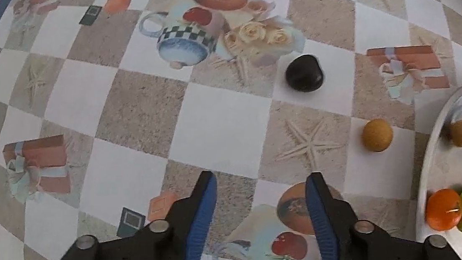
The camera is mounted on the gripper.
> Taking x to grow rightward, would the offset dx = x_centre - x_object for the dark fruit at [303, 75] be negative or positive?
negative
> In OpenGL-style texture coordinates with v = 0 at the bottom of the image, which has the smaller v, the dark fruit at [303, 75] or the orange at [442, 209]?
the orange
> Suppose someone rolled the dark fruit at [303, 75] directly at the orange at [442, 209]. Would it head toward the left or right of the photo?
right
